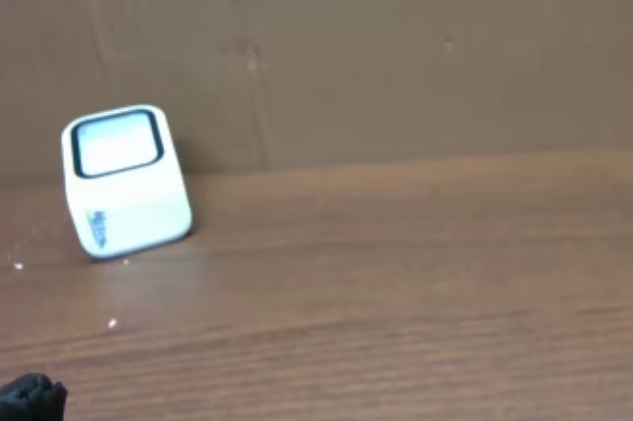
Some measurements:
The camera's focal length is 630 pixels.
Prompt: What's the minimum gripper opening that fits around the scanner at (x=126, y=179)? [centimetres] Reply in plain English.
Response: A gripper closing on the scanner at (x=126, y=179) needs an opening of about 8.9 centimetres.

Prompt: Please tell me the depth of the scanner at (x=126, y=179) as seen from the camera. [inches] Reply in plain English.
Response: In this image, the depth of the scanner at (x=126, y=179) is roughly 19.7 inches.

